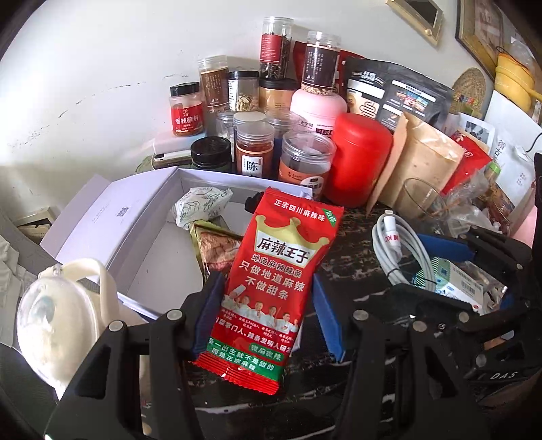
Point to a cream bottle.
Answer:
(64, 321)

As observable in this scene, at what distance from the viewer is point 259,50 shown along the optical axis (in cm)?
36.8

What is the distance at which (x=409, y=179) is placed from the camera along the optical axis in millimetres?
318

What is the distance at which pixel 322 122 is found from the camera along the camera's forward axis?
36.5 cm

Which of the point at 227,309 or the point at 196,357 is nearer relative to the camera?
the point at 196,357

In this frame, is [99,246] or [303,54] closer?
[99,246]

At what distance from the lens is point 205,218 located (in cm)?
29.1

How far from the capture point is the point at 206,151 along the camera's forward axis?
1.186ft

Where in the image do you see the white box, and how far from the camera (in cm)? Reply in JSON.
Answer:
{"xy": [112, 216], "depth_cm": 28.5}

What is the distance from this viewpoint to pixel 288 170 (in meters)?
0.35

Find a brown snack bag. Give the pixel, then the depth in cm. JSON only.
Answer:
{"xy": [219, 248], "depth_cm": 25.3}

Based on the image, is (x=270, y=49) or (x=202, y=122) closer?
(x=270, y=49)

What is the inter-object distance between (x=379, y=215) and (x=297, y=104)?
29.2cm

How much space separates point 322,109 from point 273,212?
319 millimetres

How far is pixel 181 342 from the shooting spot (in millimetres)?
62

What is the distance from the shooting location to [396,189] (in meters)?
0.37

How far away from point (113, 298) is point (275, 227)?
132 millimetres

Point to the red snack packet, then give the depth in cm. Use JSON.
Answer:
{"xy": [274, 281], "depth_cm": 10.8}

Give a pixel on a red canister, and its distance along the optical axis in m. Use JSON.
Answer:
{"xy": [361, 159], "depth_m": 0.328}

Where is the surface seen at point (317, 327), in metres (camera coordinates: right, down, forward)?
(0.066, 0.148, 0.250)

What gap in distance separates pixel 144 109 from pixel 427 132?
63.3 cm

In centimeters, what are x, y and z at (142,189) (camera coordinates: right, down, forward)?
(-22.9, -5.4, 32.6)

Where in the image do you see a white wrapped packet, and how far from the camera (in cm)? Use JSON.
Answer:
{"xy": [202, 206], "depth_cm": 28.2}
